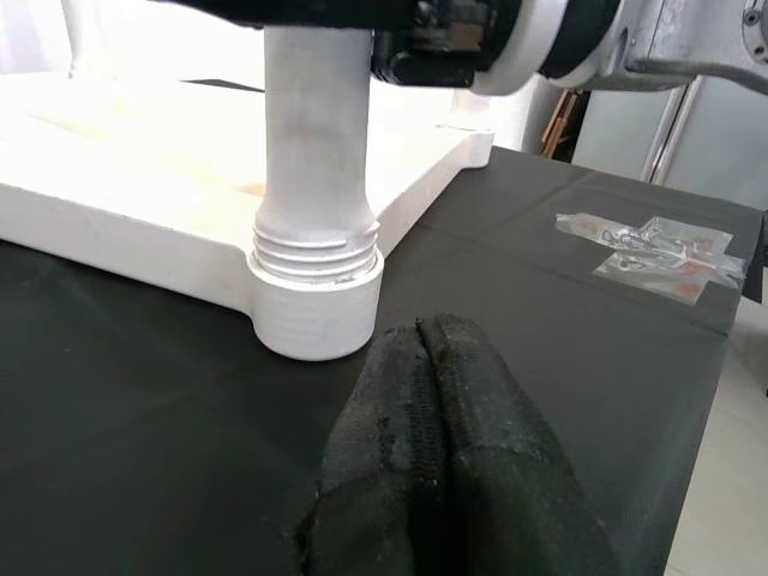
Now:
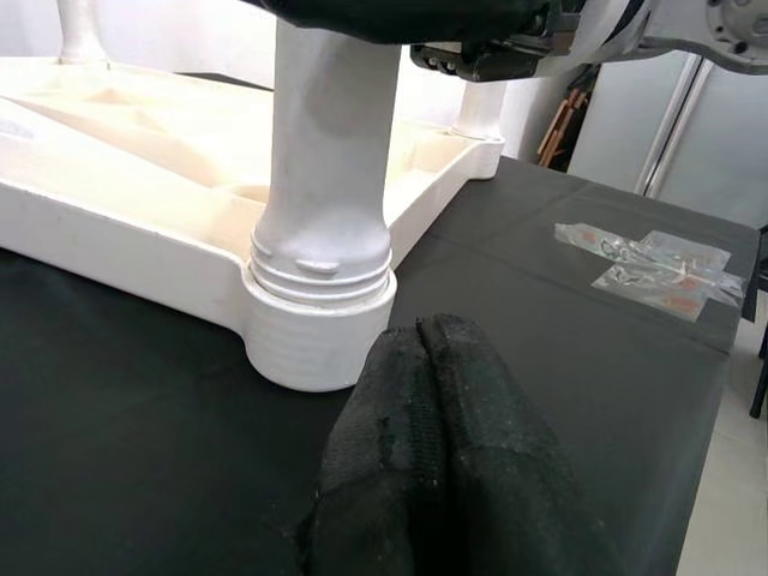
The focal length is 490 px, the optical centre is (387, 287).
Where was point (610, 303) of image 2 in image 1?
[611, 290]
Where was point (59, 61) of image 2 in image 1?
[69, 75]
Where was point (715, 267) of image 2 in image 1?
[717, 250]
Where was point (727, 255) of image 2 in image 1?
[729, 237]
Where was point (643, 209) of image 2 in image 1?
[646, 196]
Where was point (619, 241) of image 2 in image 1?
[621, 230]
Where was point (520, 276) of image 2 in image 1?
[522, 267]
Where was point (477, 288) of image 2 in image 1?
[479, 281]
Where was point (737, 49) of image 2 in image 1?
moved
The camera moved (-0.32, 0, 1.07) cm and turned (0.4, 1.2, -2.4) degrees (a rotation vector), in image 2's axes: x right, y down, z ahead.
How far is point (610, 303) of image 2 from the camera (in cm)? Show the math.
Match in image 1: (611, 290)
Lens distortion: small
Without the rotation = (611, 290) rotated by (-0.4, -1.2, 2.4) degrees = (598, 302)
Shift in x = 598 - 610 = -12 px
Pixels from centre = 598 - 387 = 211 px
Depth = (focal length * move right - pixels from centre * move ahead) / shift = (490 * (-0.32) - 211 * 1.07) / (-12) = (-156.8 - 225.77) / (-12) = -382.57 / (-12) = 31.9 cm
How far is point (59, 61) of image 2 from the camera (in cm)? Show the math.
Match in image 1: (69, 75)
Lens distortion: small
Without the rotation = (69, 75) rotated by (-0.4, -1.2, 2.4) degrees = (64, 63)
Shift in x = 64 - 59 = 5 px, too small to triangulate
Depth by eye: about 49.2 cm
